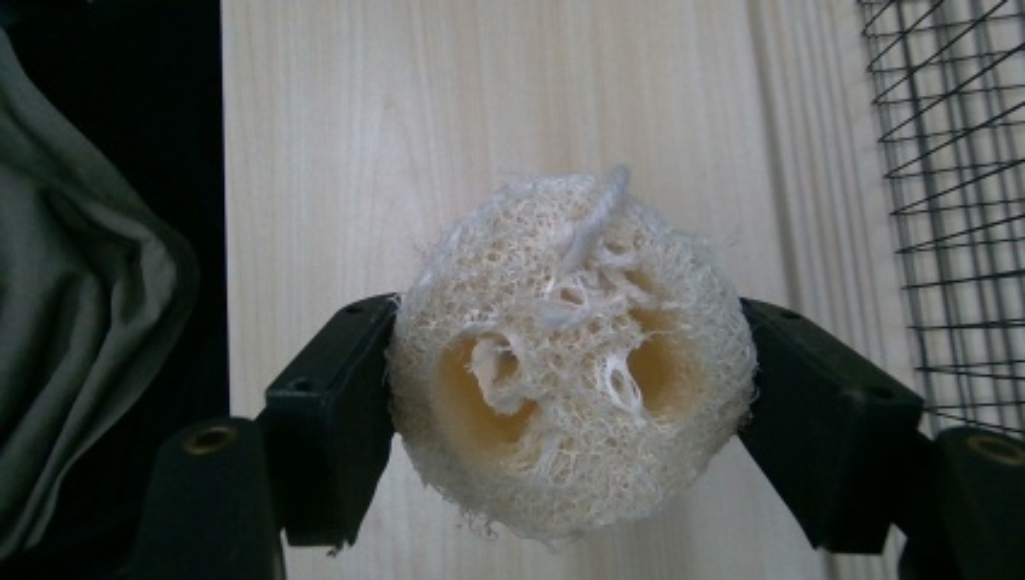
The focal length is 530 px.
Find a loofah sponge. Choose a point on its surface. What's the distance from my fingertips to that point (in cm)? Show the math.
Where the fingertips would meet: pixel (553, 320), depth ≈ 11.2 cm
Loofah sponge: pixel (571, 351), depth ≈ 7.2 cm
Forward = object depth − fingertip depth = 7.2 − 11.2 = -4.0 cm
Right of the fingertips ≈ -0.1 cm
Down from the fingertips ≈ 0.2 cm
Total distance = √(forward² + right² + down²) = √((-4.0)² + (-0.1)² + 0.2²) = 4.0 cm
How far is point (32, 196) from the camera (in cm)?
28.0
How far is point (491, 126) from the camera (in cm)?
19.9
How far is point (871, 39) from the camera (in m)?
0.188
